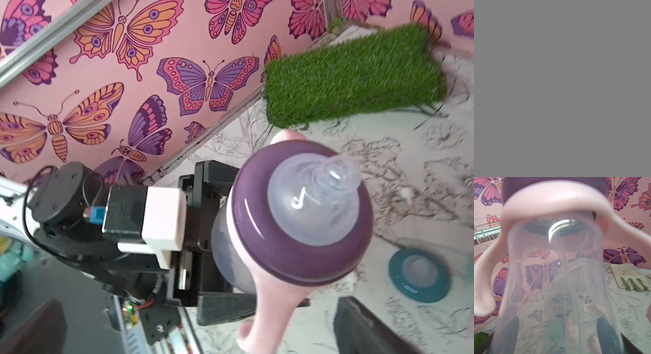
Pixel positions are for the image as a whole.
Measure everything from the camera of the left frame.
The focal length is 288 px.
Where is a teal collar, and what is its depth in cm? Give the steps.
Location: (417, 275)
Endpoints: (408, 297), (430, 253)
Span in the image = √((430 - 408)² + (297 - 253)²) = 49 px
Actual span ≈ 6.4 cm
Depth = focal length × actual span / span in the image = 288 × 6.4 / 49 = 37.6 cm
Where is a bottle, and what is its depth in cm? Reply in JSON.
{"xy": [300, 220], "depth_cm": 11.9}
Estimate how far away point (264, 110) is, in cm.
73.3
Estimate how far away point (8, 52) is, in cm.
55.8
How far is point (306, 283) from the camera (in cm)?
12.2
